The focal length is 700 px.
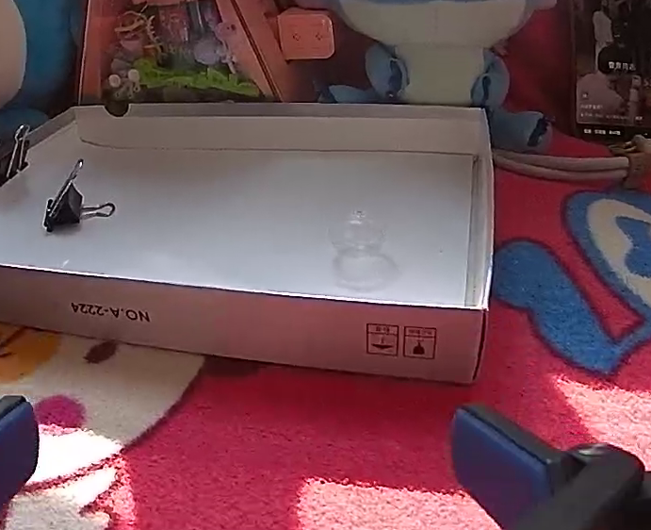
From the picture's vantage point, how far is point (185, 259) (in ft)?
1.15

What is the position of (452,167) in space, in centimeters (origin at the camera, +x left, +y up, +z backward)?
(-8.0, 6.0, -43.2)

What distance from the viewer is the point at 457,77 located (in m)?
0.44

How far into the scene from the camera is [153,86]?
49.3 cm

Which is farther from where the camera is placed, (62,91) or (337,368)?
(62,91)

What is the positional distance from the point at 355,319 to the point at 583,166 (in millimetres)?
221

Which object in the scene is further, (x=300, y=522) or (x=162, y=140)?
(x=162, y=140)

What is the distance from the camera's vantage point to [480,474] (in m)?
0.12

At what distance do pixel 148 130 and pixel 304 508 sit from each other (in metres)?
0.34

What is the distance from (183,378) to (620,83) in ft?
1.23

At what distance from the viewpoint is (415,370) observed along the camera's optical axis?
0.27 metres

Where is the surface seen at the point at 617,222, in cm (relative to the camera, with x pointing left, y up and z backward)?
(-16.0, 2.2, -36.1)

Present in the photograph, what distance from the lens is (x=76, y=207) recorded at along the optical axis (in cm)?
39.0

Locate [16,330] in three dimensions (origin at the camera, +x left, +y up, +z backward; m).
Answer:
(0.142, -0.031, -0.302)

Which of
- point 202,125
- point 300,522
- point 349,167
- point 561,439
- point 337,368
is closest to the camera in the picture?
point 300,522

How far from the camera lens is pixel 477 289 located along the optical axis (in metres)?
0.27

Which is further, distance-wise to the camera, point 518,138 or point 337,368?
point 518,138

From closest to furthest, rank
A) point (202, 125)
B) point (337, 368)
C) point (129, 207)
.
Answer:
1. point (337, 368)
2. point (129, 207)
3. point (202, 125)

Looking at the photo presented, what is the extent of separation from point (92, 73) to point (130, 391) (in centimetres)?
31.4

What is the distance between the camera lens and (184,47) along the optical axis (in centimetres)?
48.2

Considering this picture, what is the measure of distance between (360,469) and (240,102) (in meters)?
0.31

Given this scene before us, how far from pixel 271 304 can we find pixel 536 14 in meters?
0.34

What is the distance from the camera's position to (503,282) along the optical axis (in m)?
0.33
